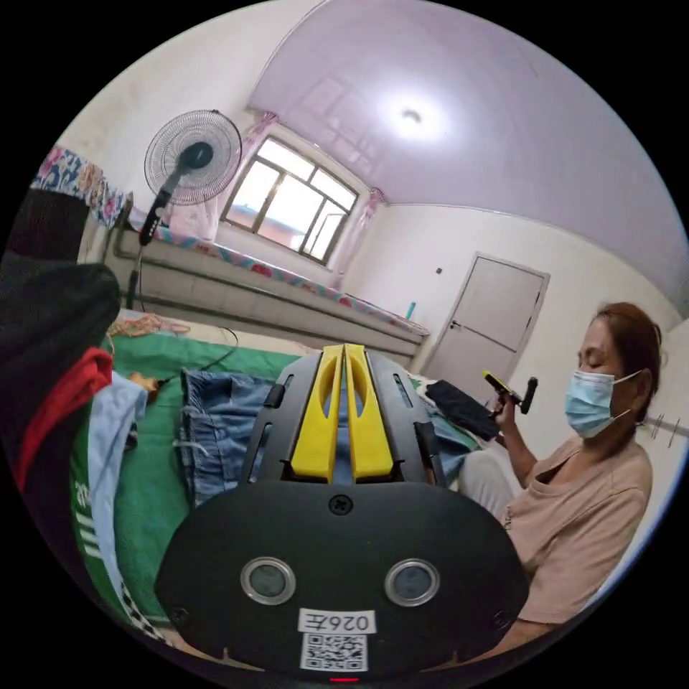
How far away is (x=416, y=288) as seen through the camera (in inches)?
120.00

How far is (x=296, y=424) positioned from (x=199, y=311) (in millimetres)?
1435

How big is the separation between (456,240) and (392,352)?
2.135 m

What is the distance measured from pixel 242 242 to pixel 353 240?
1.908 metres

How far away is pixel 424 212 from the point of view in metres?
3.069

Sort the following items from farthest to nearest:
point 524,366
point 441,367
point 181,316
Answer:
1. point 441,367
2. point 524,366
3. point 181,316

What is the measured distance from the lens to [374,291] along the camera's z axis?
353.0 cm

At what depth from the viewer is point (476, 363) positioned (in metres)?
2.399

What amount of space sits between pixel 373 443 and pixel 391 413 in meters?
0.016

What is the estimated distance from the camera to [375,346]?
228.2 cm

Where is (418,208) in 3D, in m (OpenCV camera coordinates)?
(1.370, -2.709, 3.144)

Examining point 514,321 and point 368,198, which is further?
point 368,198

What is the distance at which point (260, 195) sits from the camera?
2.365 m

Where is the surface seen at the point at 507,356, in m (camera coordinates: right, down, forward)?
(2.084, 0.064, 2.143)

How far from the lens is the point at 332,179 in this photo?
2776 mm

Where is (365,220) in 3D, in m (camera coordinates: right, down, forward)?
(0.351, -2.411, 3.284)

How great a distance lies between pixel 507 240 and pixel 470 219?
737 millimetres

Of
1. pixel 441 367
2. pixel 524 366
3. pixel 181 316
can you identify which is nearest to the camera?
pixel 181 316

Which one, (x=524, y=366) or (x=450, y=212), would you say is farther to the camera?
(x=450, y=212)

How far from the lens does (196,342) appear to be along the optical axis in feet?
1.898

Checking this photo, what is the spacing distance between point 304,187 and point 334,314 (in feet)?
8.465

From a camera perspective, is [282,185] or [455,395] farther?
[282,185]

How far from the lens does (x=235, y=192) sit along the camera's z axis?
2.144 meters
